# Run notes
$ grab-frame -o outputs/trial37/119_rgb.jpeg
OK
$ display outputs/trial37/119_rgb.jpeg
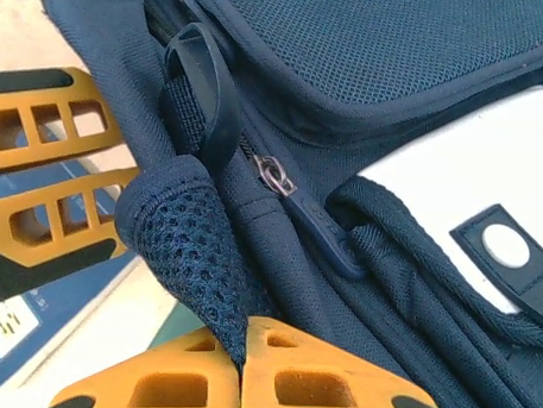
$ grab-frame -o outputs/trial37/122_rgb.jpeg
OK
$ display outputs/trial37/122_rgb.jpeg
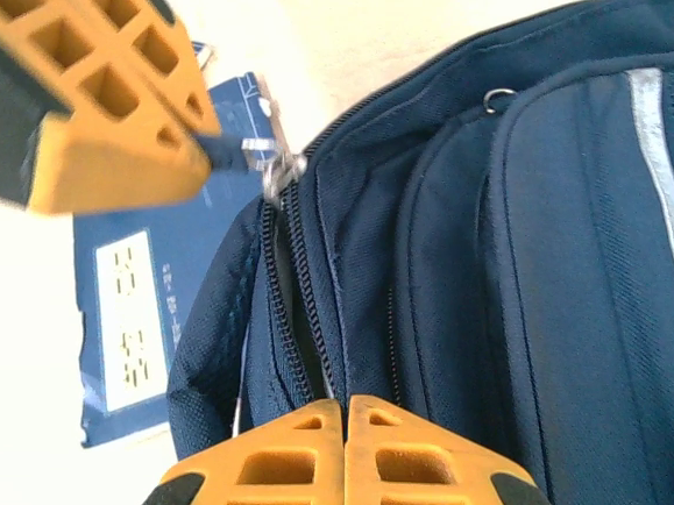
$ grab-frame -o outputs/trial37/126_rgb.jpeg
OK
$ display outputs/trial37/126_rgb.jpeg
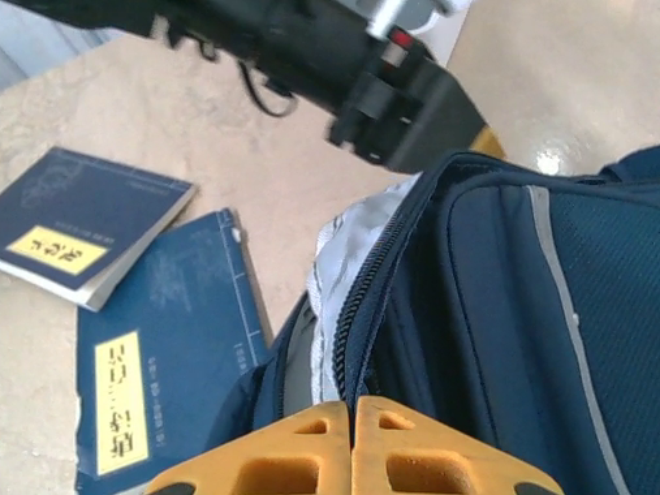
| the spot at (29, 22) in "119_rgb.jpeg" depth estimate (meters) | 0.370 |
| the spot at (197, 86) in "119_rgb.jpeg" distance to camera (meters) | 0.140 |
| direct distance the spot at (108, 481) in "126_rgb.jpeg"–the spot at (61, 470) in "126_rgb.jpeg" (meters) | 0.044 |
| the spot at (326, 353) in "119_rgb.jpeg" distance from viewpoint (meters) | 0.078 |
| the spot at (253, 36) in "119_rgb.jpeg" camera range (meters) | 0.161 |
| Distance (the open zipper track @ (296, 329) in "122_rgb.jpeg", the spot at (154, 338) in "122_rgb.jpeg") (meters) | 0.149 |
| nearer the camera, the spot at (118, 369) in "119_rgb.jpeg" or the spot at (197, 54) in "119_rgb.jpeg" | spot at (118, 369) in "119_rgb.jpeg" |
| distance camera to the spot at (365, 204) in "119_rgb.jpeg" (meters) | 0.174 |
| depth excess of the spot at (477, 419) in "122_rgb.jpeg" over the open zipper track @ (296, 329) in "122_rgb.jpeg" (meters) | 0.025 |
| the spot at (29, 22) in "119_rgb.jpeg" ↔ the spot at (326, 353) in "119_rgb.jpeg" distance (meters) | 0.403 |
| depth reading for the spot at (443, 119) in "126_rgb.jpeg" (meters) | 0.247 |
